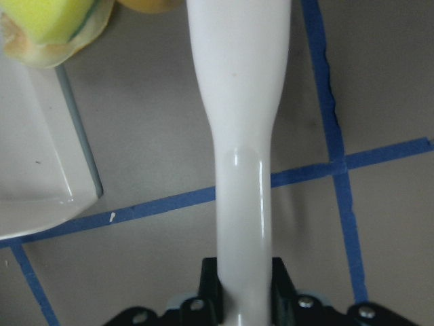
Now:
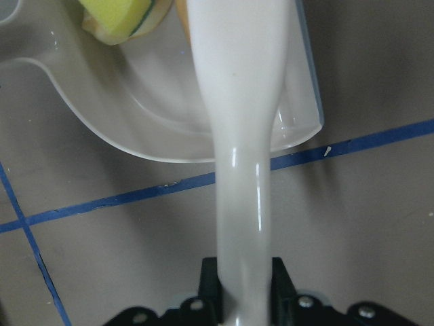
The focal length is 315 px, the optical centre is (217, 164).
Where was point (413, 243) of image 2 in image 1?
hidden
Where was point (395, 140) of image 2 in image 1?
[175, 207]
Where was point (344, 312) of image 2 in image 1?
on the gripper
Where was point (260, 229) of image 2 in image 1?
moved
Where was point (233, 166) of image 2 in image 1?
moved
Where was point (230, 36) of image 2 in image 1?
moved
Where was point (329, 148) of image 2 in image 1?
[113, 214]
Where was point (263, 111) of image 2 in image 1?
moved
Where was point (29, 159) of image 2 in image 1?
out of view
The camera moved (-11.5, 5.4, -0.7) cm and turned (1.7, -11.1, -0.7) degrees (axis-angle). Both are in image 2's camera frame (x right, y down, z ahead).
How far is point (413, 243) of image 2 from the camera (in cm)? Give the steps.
Same point in image 1: hidden, so can't triangulate
Depth by eye ≈ 24.0 cm
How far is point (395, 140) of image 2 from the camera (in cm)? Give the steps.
Same point in image 1: (175, 207)
Lens distortion: small
Without the rotation = (175, 207) rotated by (-1.7, 11.1, 0.7) degrees = (236, 216)
Disparity in x = 236 - 395 = -159 px
Pixels from centre = 236 - 217 = 19 px
Depth = (focal length · move right - pixels from centre · move ahead) / disparity = (315 · (-11.5) - 19 · (-0.7)) / (-159) = (-3622.5 - (-13.3)) / (-159) = -3609.2 / (-159) = 22.7 cm
